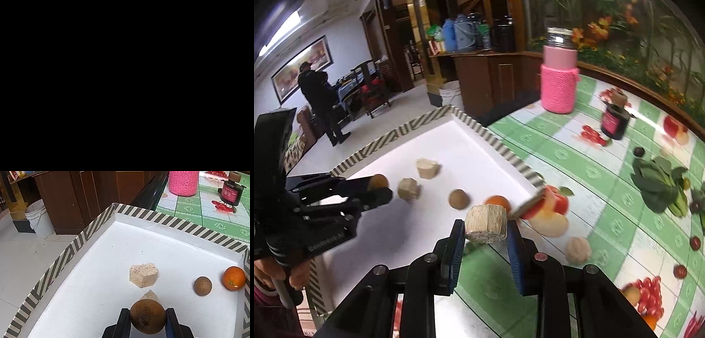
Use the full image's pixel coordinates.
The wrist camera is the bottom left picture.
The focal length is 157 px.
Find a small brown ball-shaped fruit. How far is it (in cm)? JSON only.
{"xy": [202, 285], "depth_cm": 17.3}
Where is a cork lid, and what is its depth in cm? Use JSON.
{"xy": [234, 176], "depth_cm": 29.2}
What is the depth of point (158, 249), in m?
0.224
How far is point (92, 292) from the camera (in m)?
0.175
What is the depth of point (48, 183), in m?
0.985
